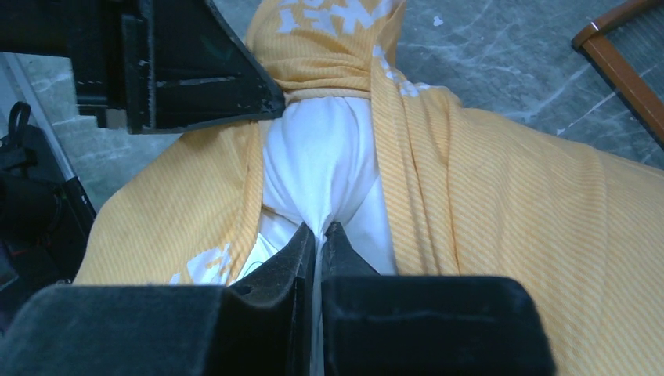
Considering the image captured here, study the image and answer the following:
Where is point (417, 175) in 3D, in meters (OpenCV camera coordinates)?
(0.035, -0.005, 0.151)

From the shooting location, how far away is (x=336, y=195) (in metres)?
0.143

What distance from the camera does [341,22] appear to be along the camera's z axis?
0.207 m

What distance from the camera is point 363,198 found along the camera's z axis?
150mm

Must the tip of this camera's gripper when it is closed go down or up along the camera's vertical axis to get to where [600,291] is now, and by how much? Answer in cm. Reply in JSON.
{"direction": "down", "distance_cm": 2.4}

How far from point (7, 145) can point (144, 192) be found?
330 millimetres

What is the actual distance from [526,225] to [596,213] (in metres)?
0.032

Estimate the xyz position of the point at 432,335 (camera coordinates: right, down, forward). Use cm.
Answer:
(0.9, 1.3, 3.1)

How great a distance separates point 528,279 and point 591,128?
29.8cm

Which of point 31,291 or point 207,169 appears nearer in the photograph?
point 207,169

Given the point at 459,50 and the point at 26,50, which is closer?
the point at 26,50

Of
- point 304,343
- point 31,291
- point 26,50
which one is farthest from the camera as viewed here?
point 31,291

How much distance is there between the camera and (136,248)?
15.9cm

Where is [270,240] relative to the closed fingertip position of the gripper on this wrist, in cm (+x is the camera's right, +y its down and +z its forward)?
(-2.5, 0.6, 0.6)

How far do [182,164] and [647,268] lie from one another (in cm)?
21.7

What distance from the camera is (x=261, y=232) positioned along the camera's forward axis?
0.156m

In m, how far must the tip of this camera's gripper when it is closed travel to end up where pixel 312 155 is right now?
0.033

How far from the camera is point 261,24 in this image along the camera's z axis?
0.206 m

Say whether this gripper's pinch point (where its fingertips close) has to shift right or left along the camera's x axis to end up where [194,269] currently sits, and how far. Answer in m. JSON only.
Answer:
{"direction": "left", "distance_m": 0.058}

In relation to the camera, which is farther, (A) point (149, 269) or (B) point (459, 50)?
(B) point (459, 50)

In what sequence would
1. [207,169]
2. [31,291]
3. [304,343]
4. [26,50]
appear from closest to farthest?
[304,343] < [26,50] < [207,169] < [31,291]

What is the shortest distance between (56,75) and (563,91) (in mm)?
578

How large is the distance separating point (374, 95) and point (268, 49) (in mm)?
73

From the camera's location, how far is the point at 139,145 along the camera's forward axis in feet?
1.227

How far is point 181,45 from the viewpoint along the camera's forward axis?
5.83 inches

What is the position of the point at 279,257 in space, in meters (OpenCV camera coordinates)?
(-0.017, 0.021, 0.100)

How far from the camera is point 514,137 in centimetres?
16.9
